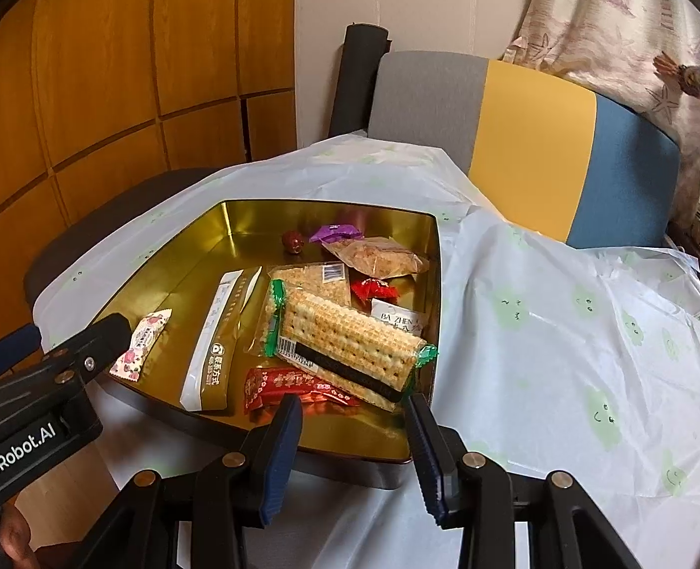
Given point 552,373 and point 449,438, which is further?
point 552,373

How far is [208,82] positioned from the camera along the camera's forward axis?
840mm

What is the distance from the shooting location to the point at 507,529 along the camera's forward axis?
42 millimetres

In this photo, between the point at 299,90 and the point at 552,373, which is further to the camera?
the point at 299,90

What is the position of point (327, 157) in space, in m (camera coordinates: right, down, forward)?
(-0.053, -0.309, 0.699)

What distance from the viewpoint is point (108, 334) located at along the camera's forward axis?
100mm

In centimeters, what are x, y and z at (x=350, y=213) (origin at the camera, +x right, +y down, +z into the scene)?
(0.1, -8.4, 35.2)

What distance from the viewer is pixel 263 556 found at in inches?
4.46

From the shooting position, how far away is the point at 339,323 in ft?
0.559

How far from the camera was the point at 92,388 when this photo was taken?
194 millimetres

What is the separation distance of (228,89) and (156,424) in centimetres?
118.5

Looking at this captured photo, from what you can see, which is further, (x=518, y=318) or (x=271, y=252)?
(x=271, y=252)

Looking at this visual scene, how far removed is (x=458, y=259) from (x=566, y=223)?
0.757 metres

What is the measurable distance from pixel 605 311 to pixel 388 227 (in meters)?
0.298

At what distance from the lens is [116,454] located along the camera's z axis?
154mm

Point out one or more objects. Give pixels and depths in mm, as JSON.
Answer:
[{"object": "cracker pack", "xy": [349, 335], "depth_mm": 170}, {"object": "red candy wrapper", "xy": [289, 384], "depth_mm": 184}, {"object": "pink floral candy", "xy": [143, 342], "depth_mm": 228}, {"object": "tablecloth", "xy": [584, 345], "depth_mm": 243}, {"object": "gold-and-white sachet", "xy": [220, 340], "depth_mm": 231}]

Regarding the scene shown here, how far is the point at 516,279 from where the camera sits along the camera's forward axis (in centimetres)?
31.5

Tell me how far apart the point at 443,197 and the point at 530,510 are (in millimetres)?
516
